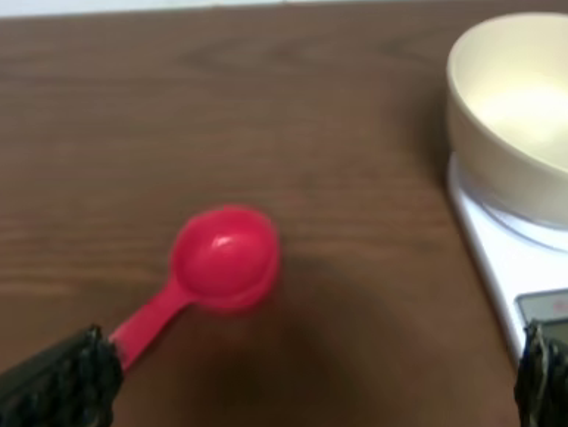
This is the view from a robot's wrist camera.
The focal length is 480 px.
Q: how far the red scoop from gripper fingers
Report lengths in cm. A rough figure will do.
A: 22 centimeters
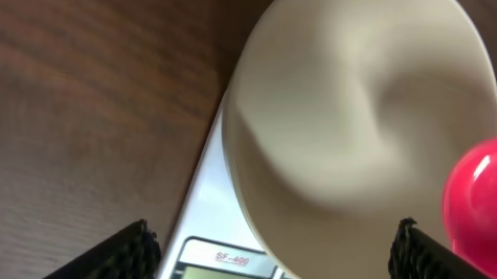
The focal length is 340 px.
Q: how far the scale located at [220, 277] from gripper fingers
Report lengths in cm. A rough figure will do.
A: 14 centimeters
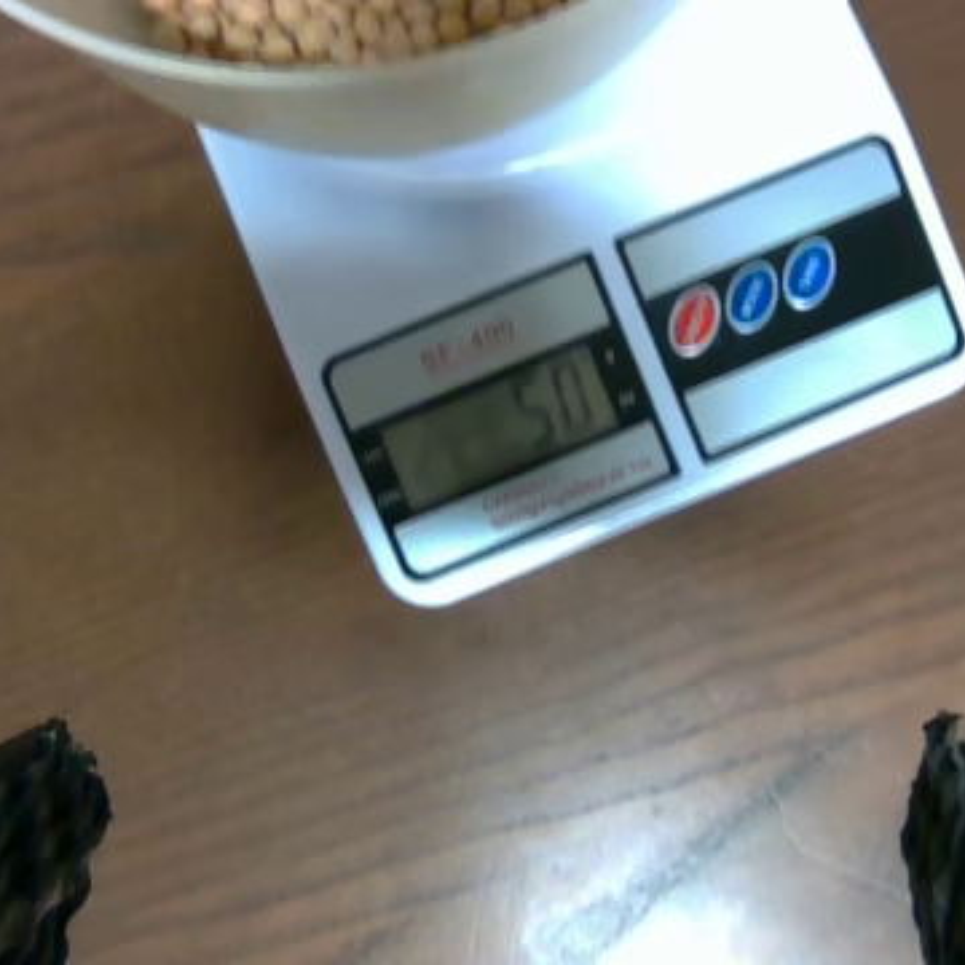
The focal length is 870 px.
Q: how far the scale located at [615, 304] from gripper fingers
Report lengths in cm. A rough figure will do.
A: 13 centimeters
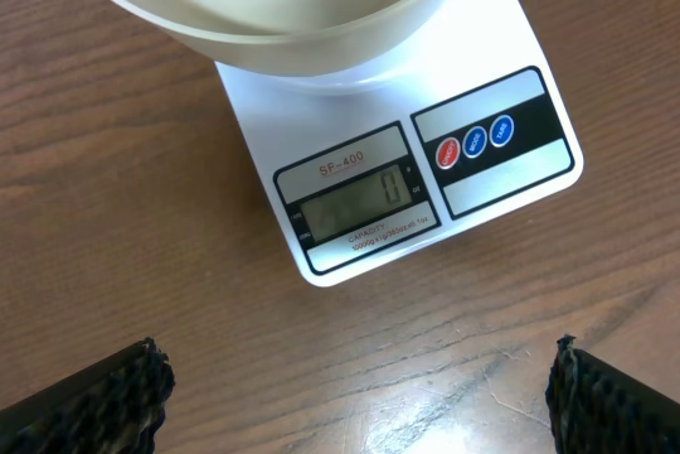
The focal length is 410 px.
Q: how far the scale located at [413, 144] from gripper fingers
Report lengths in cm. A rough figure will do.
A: 13 centimeters
